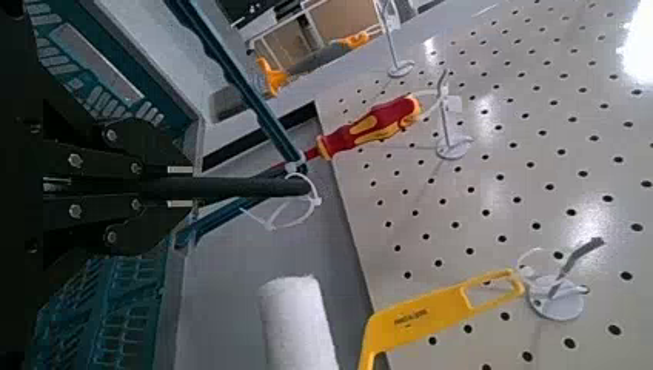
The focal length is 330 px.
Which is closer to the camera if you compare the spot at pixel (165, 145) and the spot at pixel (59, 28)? the spot at pixel (165, 145)
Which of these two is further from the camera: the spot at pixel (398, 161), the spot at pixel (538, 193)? the spot at pixel (398, 161)
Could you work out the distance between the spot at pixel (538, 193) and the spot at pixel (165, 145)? 299 mm
